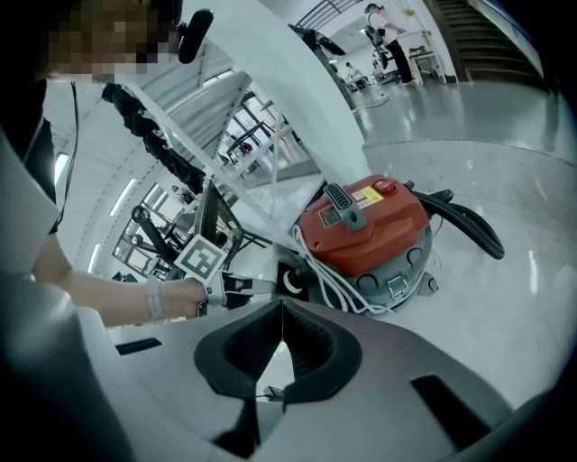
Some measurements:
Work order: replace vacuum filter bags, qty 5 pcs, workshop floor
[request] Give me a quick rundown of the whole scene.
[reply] A fisheye view looks out over a bright indoor space with a shiny light floor, with dark gripper jaws at the bottom edge. A red and grey machine with a hose and cables sits on the floor, and a person's arm on the left is wearing or holding a device with a square marker. Other people and a staircase are visible in the background.
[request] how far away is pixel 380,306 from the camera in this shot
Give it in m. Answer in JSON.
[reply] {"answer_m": 0.235}
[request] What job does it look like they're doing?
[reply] Possibly handling a vacuum cleaner
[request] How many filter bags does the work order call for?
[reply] The work order calls for 5 pcs.
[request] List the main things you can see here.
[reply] A red and grey machine with a black hose, pale cables, an arm with a square marker, gripper jaws, a staircase and people in the background.
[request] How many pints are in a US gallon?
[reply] 8 pints
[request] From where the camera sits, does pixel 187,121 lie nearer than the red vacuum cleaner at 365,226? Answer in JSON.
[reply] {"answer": false}
